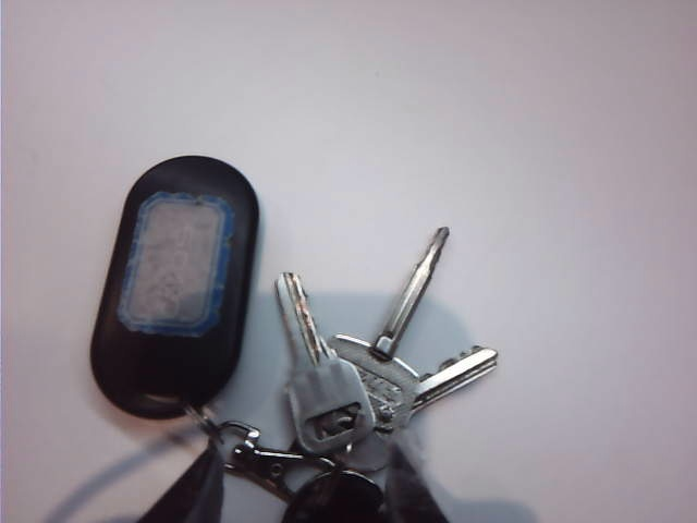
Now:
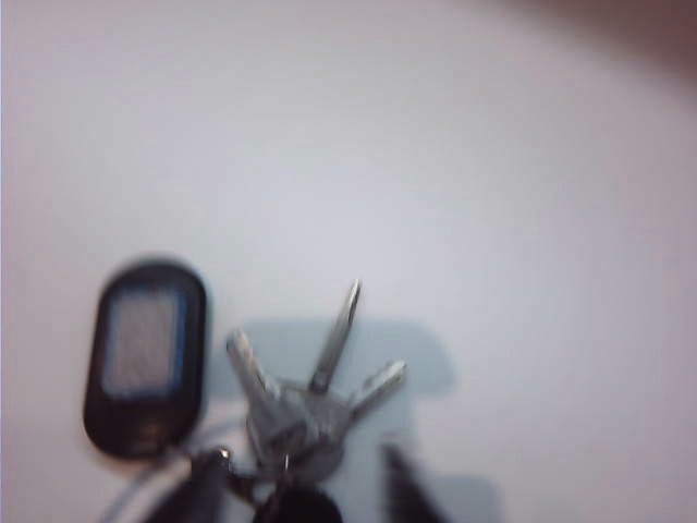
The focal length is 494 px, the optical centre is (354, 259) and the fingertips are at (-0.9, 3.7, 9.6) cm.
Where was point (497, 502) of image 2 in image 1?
out of view
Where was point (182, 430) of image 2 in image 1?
[213, 387]
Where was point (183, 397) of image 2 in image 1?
[219, 341]
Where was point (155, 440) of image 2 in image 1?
[178, 394]
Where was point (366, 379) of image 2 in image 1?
[443, 361]
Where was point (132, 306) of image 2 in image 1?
[166, 210]
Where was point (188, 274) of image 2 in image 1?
[240, 177]
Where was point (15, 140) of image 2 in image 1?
out of view
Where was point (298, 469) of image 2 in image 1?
[345, 459]
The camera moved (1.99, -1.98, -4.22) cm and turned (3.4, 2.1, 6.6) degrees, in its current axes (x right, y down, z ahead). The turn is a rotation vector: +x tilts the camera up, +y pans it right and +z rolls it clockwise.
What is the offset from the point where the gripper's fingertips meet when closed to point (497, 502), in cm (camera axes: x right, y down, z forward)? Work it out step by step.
In image 1: out of view, so can't triangulate
Depth ~ 16.6 cm
Right of the camera = (x - centre x) * depth / focal length = (497 - 354) * 16.6 / 494 = 4.8 cm
Down from the camera = (y - centre y) * depth / focal length = (502 - 259) * 16.6 / 494 = 8.2 cm
From the fingertips = (right, down, depth) - fingertips = (4.8, 8.2, 16.6) - (-0.9, 3.7, 9.6) = (5.7, 4.5, 7.0) cm
Would closing now pinch that exact spot? no
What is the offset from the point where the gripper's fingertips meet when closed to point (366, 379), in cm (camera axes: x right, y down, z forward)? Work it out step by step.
In image 1: (443, 361)
Lens distortion: small
With the camera's turn undone = (443, 361) rotated by (-3.4, -2.1, -6.6) degrees = (438, 381)
Shift in x = 438 - 366 = 72 px
Pixels from centre = 438 - 354 = 84 px
Depth = (focal length * move right - pixels from centre * move ahead) / shift = (494 * 1.99 - 84 * (-4.22)) / 72 = (983.06 - (-354.48)) / 72 = 1337.54 / 72 = 18.6 cm
Right of the camera = (x - centre x) * depth / focal length = (366 - 354) * 18.6 / 494 = 0.5 cm
Down from the camera = (y - centre y) * depth / focal length = (379 - 259) * 18.6 / 494 = 4.5 cm
From the fingertips = (right, down, depth) - fingertips = (0.5, 4.5, 18.6) - (-0.9, 3.7, 9.6) = (1.4, 0.8, 9.0) cm
Would closing now pinch that exact spot? no
